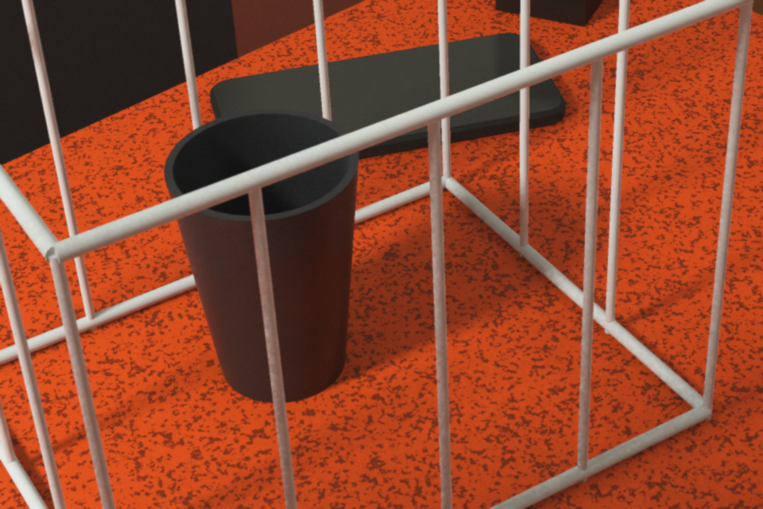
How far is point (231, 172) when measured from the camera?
616mm

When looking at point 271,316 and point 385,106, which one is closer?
point 271,316

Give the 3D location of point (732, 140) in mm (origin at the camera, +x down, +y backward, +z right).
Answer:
(-36, -529, 111)

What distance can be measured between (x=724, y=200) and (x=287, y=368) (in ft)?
0.557

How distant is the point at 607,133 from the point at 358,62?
12.5cm

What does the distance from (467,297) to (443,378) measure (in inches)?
6.02

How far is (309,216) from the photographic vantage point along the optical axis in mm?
562

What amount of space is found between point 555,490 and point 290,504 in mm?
110

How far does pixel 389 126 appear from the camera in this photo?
448mm

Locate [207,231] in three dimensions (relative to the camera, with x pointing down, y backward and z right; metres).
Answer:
(-0.008, -0.566, -0.059)

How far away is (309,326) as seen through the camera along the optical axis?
0.597 m

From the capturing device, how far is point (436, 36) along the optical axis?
0.824 meters

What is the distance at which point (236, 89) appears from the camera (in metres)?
0.779

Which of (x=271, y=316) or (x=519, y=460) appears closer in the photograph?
(x=271, y=316)

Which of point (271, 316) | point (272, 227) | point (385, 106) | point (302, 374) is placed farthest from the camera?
point (385, 106)

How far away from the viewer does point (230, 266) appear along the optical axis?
57.4 centimetres

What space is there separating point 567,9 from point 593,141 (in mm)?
340

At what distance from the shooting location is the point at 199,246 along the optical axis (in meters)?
0.576

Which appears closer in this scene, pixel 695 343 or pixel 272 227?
pixel 272 227

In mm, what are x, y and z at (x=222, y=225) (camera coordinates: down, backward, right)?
(-10, -561, -53)

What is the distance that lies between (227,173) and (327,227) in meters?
0.062

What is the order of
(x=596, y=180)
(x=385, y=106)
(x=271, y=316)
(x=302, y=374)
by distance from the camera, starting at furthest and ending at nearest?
(x=385, y=106) → (x=302, y=374) → (x=596, y=180) → (x=271, y=316)

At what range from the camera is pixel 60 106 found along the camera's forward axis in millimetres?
1204
